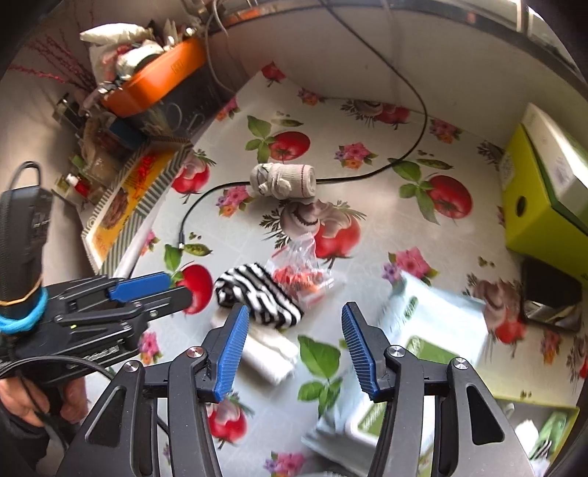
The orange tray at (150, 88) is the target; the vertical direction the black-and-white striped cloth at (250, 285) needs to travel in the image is up.
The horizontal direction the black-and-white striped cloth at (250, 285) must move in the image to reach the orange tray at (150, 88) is left.
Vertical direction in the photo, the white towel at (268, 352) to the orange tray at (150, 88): up.
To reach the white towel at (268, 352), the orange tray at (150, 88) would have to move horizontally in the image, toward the right.
